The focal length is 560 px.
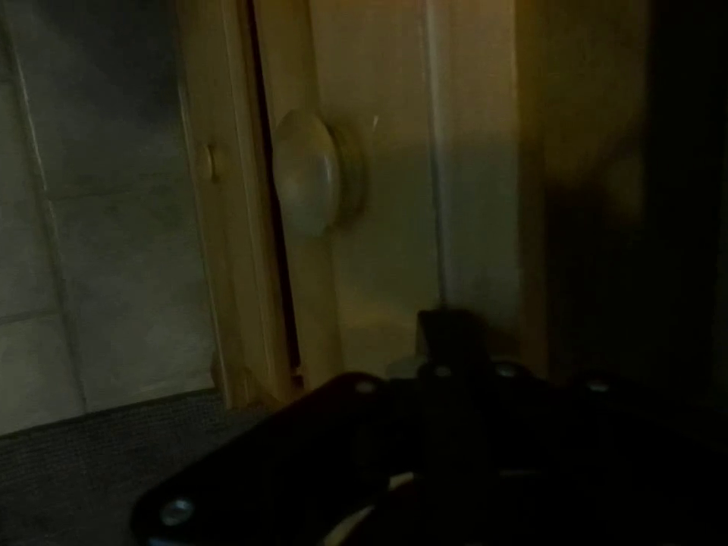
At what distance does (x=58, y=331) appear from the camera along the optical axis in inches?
31.24

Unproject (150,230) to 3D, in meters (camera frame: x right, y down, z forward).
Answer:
(-0.324, -0.064, 0.834)

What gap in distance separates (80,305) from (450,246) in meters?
0.773

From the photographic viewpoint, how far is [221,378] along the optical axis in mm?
836

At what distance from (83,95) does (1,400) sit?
0.445 metres

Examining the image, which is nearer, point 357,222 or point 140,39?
point 357,222

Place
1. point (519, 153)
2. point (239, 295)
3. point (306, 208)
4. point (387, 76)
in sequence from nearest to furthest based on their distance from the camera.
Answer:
1. point (519, 153)
2. point (387, 76)
3. point (306, 208)
4. point (239, 295)

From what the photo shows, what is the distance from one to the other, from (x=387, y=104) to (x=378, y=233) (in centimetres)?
4.5

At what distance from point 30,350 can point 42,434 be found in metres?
0.127

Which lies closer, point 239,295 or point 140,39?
point 239,295

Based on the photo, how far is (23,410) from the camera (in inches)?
30.95

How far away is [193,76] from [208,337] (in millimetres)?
420

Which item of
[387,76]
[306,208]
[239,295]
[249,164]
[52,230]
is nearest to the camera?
[387,76]

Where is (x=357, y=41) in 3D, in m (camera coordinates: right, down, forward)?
(-0.002, -0.080, 0.192)

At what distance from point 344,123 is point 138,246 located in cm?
70.7

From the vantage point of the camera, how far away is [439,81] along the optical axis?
0.536 ft

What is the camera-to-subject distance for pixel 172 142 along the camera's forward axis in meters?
0.828

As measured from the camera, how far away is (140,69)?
792mm

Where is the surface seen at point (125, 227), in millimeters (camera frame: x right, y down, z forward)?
(-355, -67, 816)

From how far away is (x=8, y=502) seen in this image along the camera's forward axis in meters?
0.789

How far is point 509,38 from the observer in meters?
0.144

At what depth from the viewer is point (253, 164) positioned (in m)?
0.560

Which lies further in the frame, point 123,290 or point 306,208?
point 123,290
